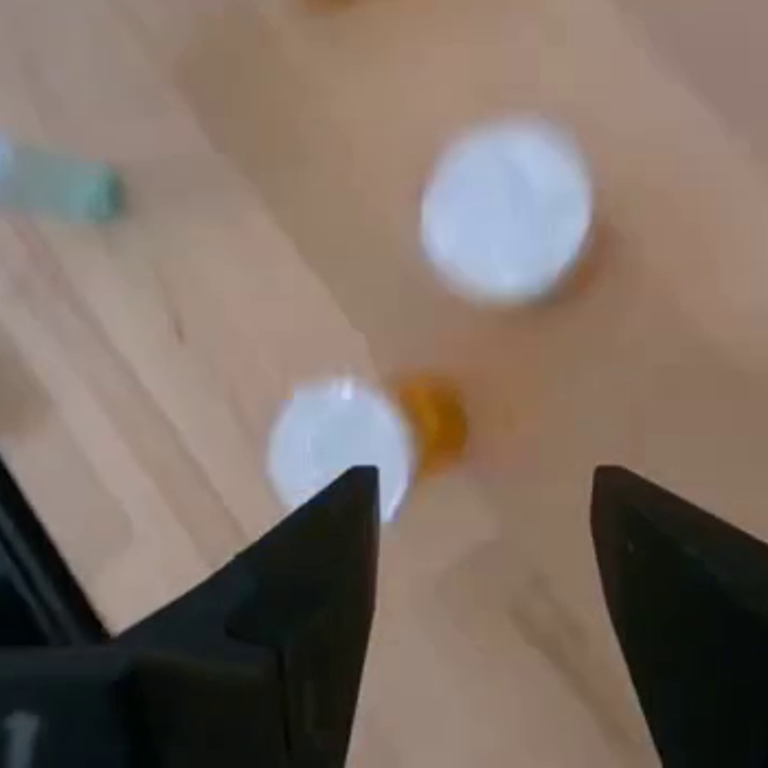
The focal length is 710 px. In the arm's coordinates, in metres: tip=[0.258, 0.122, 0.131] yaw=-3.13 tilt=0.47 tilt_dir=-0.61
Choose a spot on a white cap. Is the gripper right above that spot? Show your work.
White cap: pixel (505, 211)
Where the gripper would land: (621, 391)
Offset right in the picture ≈ -0.020 m
Offset up in the picture ≈ 0.052 m
Picture right, in the arm's axes = (cos(yaw), sin(yaw)) = (cos(-3.13), sin(-3.13)) = (-1.000, -0.012)
Picture up, in the arm's axes = (-sin(yaw), cos(yaw)) = (0.012, -1.000)
Move = offset right × picture right + offset up × picture up = -0.020 × (-1.000, -0.012) + 0.052 × (0.012, -1.000) = (0.021, -0.052) m
Target = tip + move = (0.258, 0.122) + (0.021, -0.052) = (0.279, 0.070) m
Length of the move = √(0.021² + (-0.052)²) = 0.056 m
Lined up (within 0.02 m)? 0.056 ≥ 0.02, so no
